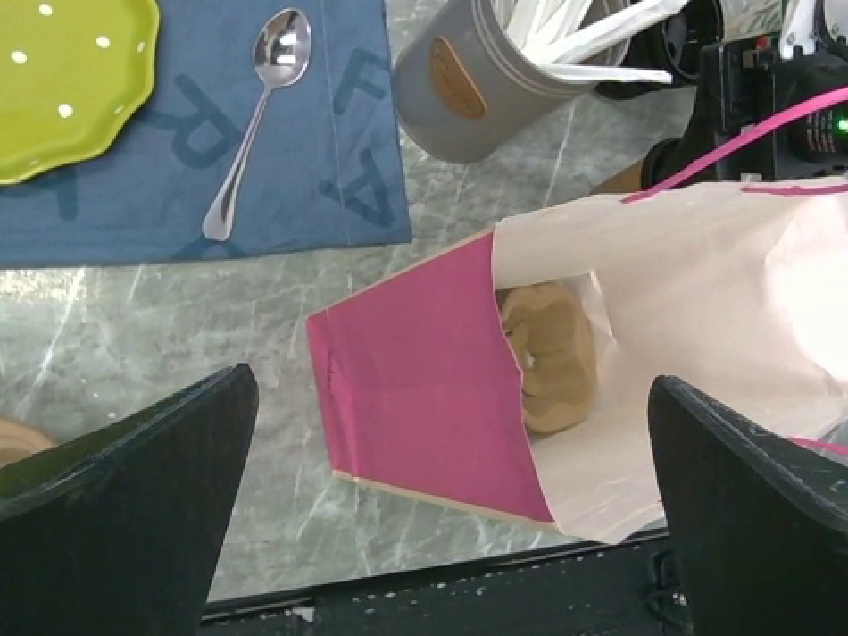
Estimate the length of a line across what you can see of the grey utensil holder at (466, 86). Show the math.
Physical size ≈ 9.2 cm
Opposite edges: (430, 22), (518, 130)
Apparent size = √((518 - 430)² + (130 - 22)²) = 139 px
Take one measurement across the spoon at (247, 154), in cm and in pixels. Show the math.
Physical size ≈ 17.2 cm
Opposite edges: (219, 241), (296, 10)
Apparent size = √((296 - 219)² + (241 - 10)²) = 243 px
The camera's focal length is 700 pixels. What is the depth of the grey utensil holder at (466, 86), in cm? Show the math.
Depth = focal length × physical size / apparent size = 700 × 9.2 / 139 = 46.3 cm
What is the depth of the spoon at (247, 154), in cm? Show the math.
Depth = focal length × physical size / apparent size = 700 × 17.2 / 243 = 49.5 cm
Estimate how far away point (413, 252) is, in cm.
52.4
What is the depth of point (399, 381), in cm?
33.6
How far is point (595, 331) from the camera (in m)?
0.544
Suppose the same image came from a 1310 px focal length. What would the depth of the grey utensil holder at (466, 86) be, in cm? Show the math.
Depth = focal length × physical size / apparent size = 1310 × 9.2 / 139 = 86.7 cm
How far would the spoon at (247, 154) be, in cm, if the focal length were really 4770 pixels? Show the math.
Depth = focal length × physical size / apparent size = 4770 × 17.2 / 243 = 337.6 cm
